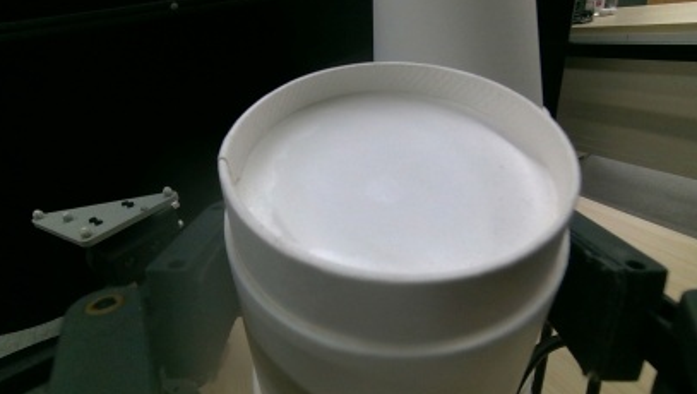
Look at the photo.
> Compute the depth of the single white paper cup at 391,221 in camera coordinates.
Somewhere near 2.7 inches.
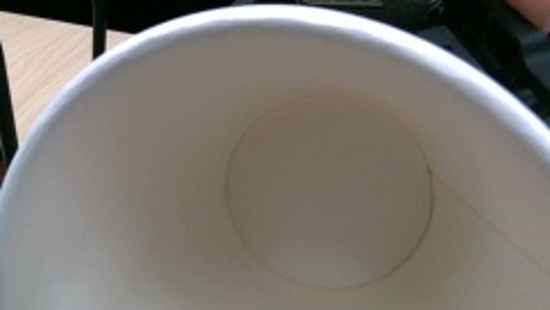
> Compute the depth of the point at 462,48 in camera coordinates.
Somewhere near 6.4 inches.
